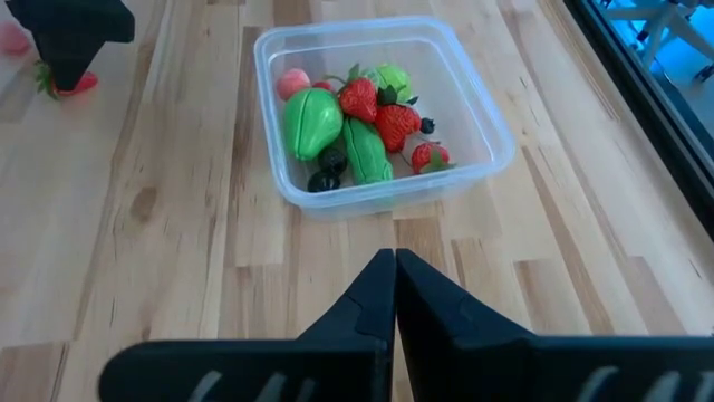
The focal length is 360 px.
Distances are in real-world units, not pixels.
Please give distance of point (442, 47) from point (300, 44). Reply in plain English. My estimate is 13 centimetres.
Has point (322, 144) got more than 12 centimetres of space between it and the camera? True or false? True.
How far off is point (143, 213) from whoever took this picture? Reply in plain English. Estimated at 28 centimetres.
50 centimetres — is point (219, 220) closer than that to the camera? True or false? True.
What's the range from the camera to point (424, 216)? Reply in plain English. It's roughly 30 centimetres from the lens.
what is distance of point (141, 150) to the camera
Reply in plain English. Somewhere near 31 centimetres.
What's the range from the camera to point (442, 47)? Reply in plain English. Its depth is about 32 centimetres.
